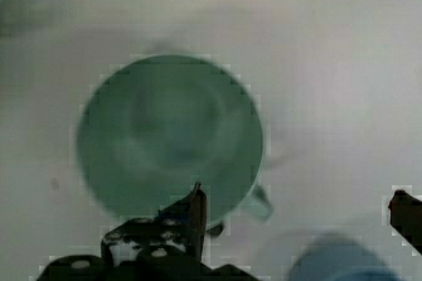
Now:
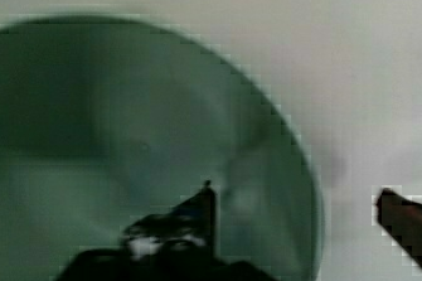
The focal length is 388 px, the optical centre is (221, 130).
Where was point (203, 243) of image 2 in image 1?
on the gripper
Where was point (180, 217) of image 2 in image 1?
on the gripper
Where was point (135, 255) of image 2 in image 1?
on the gripper
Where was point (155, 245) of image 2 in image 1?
on the gripper
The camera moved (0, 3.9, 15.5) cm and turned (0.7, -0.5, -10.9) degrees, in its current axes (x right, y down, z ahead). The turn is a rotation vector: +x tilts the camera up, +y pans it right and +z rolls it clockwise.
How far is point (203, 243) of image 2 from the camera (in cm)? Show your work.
Same point in image 1: it moves with the camera, so can't triangulate
Depth ≈ 11.4 cm
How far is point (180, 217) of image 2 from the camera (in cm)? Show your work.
Same point in image 1: it moves with the camera, so can't triangulate
Depth ≈ 12.4 cm
